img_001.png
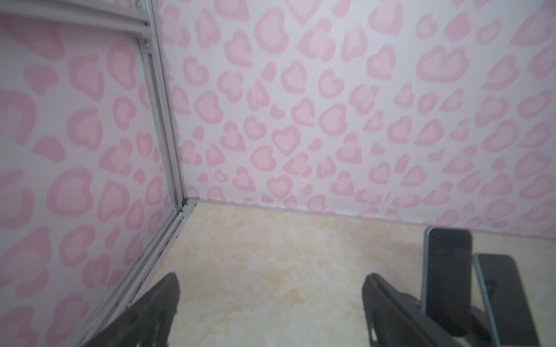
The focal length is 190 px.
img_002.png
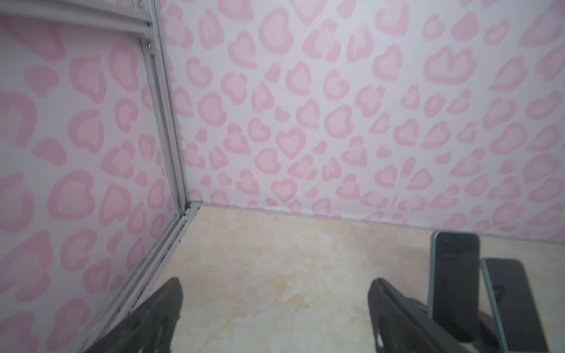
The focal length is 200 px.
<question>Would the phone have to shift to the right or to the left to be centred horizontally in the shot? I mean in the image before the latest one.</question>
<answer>left</answer>
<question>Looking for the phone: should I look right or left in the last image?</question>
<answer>right</answer>
